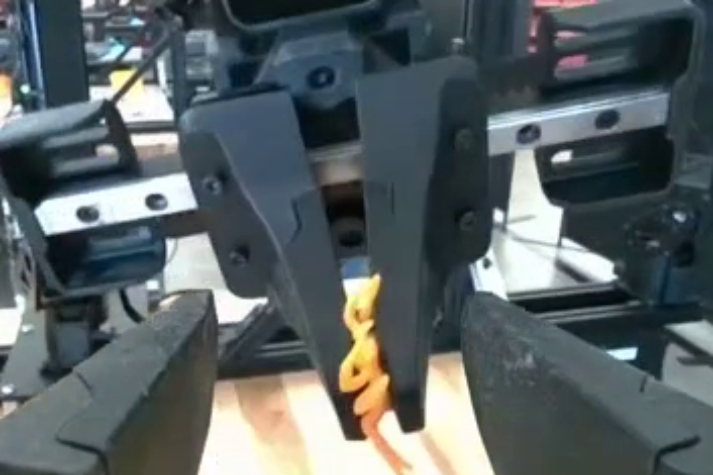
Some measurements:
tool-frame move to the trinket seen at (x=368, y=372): Right: 0.004 m, down: 0.011 m, forward: 0.003 m
